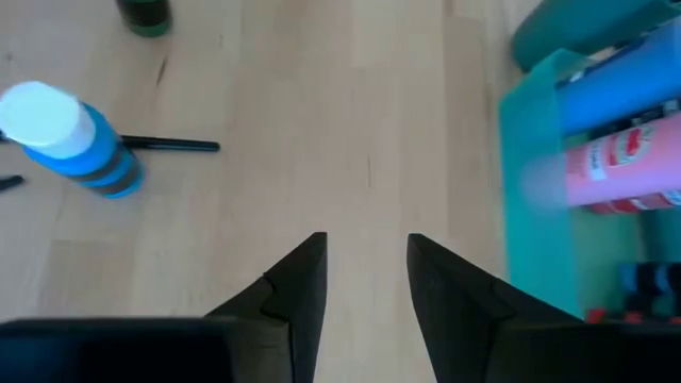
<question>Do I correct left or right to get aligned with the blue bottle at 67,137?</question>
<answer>left</answer>
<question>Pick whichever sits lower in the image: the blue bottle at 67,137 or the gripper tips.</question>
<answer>the gripper tips</answer>
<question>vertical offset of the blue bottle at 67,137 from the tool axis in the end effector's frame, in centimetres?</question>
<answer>up: 2.7</answer>
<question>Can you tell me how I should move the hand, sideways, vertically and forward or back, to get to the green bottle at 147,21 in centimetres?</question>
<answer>left: 14.3 / up: 8.1 / forward: 16.5</answer>
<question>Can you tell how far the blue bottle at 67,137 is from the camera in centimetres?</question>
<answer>13.8</answer>
